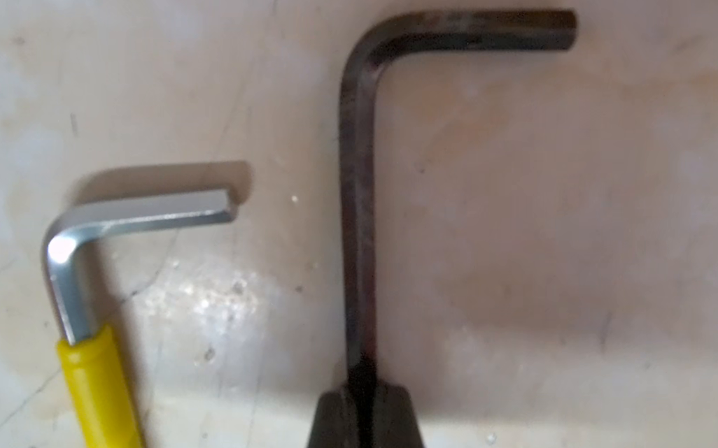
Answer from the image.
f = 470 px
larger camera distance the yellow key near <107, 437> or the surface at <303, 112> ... the yellow key near <107, 437>
